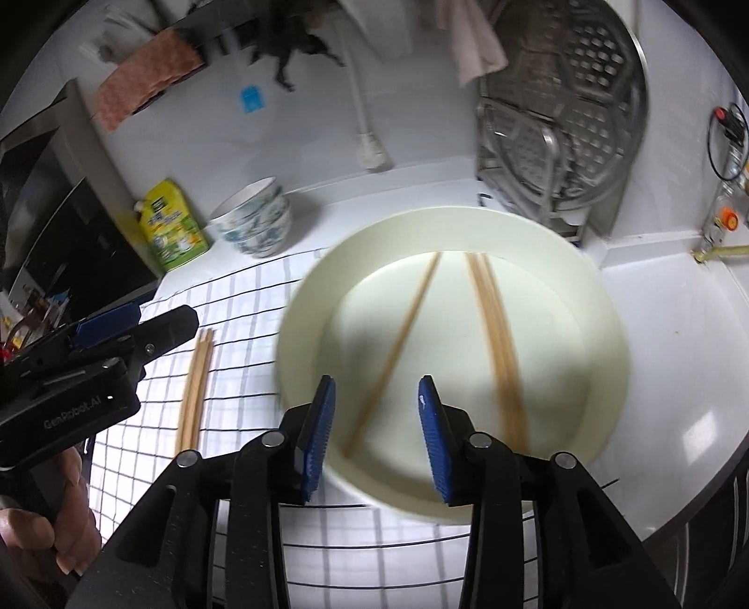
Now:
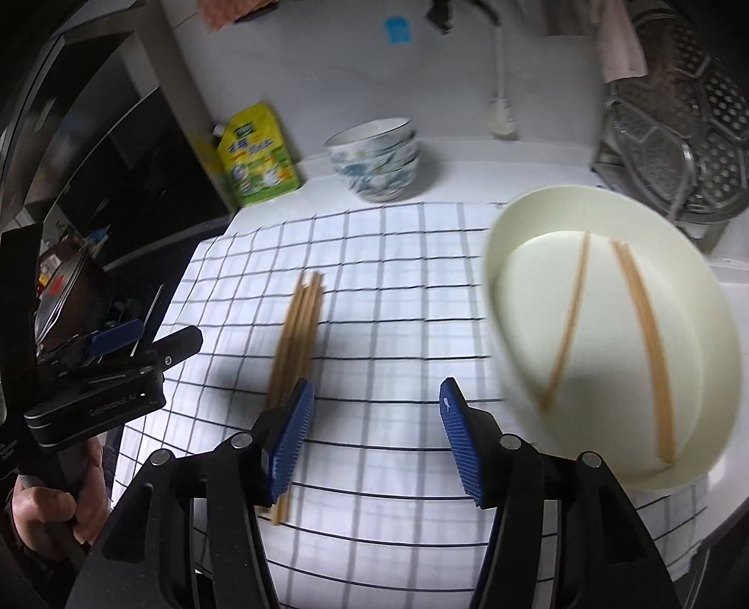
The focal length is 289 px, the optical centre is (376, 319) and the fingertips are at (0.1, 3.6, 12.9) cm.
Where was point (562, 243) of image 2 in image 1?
[408, 269]
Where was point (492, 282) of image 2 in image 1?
[324, 322]
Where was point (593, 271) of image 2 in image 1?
[436, 291]
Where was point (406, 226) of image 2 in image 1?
[275, 279]
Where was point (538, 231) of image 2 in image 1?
[379, 264]
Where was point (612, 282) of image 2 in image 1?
[457, 298]
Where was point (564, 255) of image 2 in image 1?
[405, 282]
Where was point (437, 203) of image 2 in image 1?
[299, 253]
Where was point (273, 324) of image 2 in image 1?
[182, 375]
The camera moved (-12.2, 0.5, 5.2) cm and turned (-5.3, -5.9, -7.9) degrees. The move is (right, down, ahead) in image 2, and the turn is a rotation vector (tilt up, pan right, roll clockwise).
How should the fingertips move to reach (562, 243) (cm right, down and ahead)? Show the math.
In image 1: (408, 269)
Lens distortion: too large to triangulate
Estimated depth: about 25.2 cm
Right of the camera: about 19.8 cm
Down from the camera: about -8.1 cm
Offset = (right, down, depth) - fingertips = (19.8, -8.1, 25.2) - (0.1, 3.6, 12.9) = (19.7, -11.7, 12.3) cm
Between the fingers? no
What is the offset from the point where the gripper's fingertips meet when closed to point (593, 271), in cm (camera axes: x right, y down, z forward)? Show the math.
In image 1: (436, 291)
Lens distortion: too large to triangulate
Estimated depth: about 22.6 cm
Right of the camera: about 21.8 cm
Down from the camera: about -4.7 cm
Offset = (right, down, depth) - fingertips = (21.8, -4.7, 22.6) - (0.1, 3.6, 12.9) = (21.7, -8.3, 9.7) cm
Between the fingers? no
